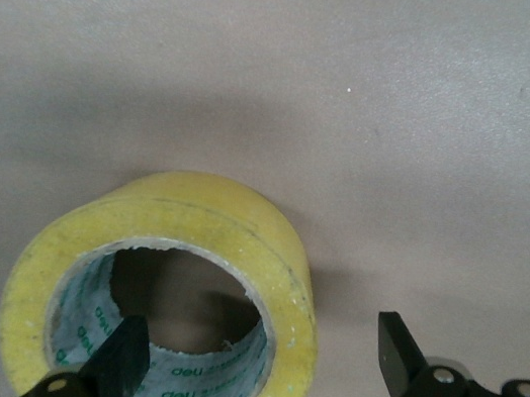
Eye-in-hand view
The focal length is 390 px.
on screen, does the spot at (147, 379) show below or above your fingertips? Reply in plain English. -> In the image, the spot at (147, 379) is below the fingertips.
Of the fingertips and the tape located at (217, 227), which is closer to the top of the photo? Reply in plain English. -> The tape located at (217, 227) is closer to the top edge than the fingertips.
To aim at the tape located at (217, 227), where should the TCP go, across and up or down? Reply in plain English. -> That's 0.013 metres left and 0.047 metres up.
